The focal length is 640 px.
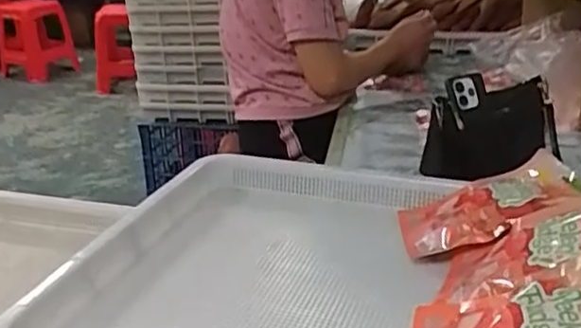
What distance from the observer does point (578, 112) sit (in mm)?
1279

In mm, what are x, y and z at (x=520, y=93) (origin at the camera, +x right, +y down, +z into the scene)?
(390, -119, 1098)

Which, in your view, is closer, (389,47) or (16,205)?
(16,205)

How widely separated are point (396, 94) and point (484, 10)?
0.589 metres

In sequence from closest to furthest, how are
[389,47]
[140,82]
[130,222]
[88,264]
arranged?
[88,264]
[130,222]
[389,47]
[140,82]

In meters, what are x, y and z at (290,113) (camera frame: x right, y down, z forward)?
(-0.001, -0.112, 1.417)

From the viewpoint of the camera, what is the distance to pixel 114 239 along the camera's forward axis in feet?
2.513

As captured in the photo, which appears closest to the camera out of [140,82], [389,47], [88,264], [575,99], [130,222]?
[88,264]

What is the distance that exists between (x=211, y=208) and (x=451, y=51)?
1.246m

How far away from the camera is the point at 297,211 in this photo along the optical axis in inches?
35.88

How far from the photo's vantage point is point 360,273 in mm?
768

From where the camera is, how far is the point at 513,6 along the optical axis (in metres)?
1.965

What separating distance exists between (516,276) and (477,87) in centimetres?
54.7

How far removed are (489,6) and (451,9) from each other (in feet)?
0.426

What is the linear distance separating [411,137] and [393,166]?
14.0 centimetres

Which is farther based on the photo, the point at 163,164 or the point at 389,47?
the point at 163,164

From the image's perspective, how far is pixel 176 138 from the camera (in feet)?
7.048

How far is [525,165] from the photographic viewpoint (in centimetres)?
86.3

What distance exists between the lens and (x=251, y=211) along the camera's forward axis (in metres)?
0.920

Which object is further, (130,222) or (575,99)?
(575,99)

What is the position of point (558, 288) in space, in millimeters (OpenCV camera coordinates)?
(228, 106, 554)

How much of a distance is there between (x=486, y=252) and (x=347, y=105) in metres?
0.785

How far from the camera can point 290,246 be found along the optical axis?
83.7 cm
